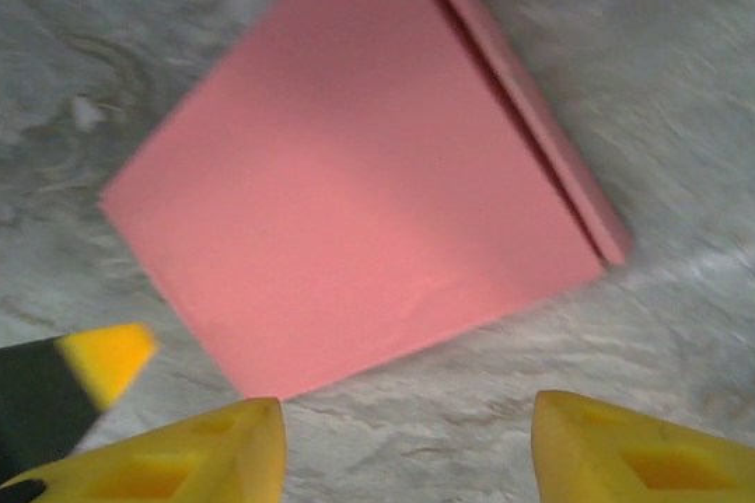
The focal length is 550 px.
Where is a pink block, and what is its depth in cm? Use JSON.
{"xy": [367, 188], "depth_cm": 19.3}
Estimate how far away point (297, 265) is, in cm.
22.0
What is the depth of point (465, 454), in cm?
26.2
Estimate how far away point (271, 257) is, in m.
0.223
